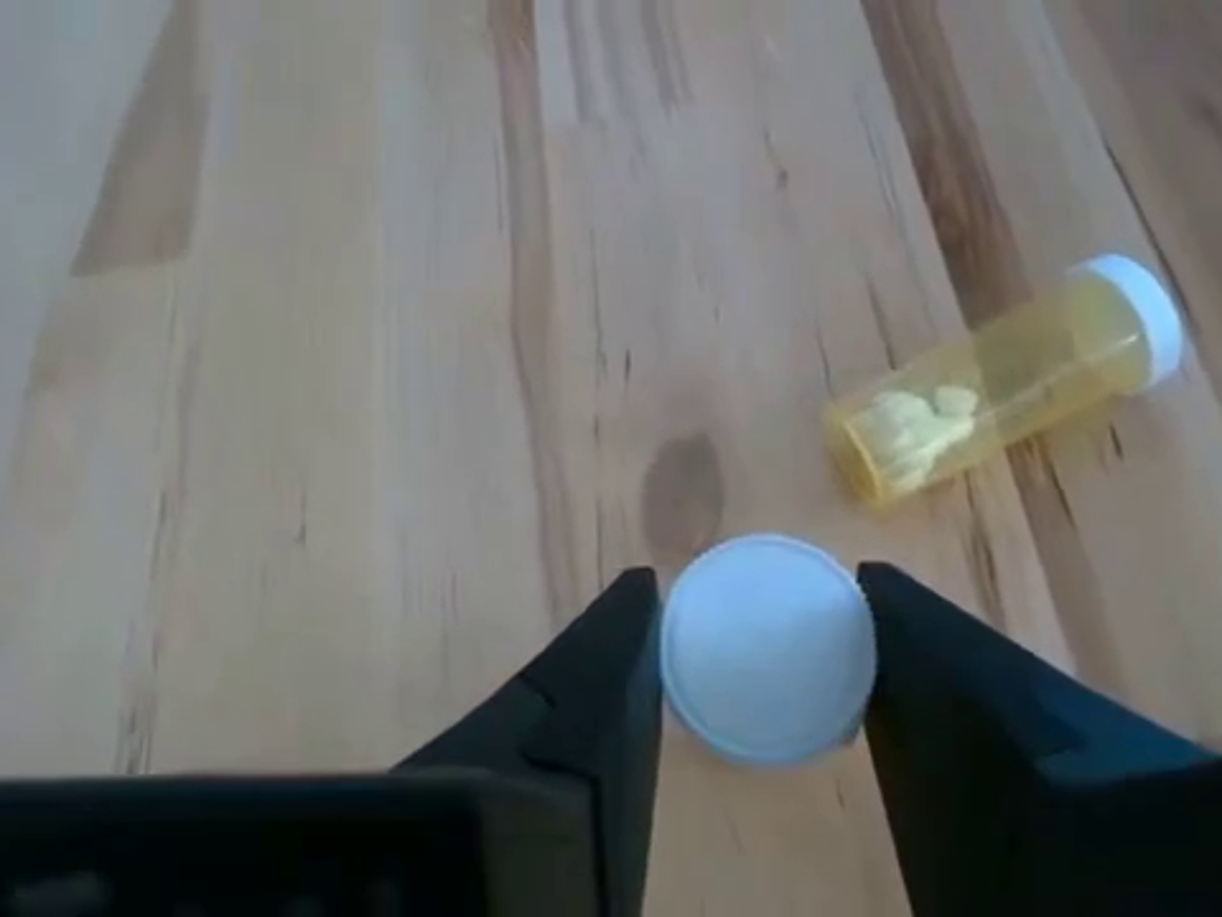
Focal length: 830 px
Prompt: Does the yellow bottle at 1004,396 measure wider than 2 inches across? (Y/N)
Response: N

Prompt: Give me a length estimate for the yellow bottle at 1004,396. Report lengths in inches.
Response: about 2.6 inches

Prompt: How far into the scene is the yellow bottle at 1004,396, counting from the camera, in inches?
Response: about 6.5 inches

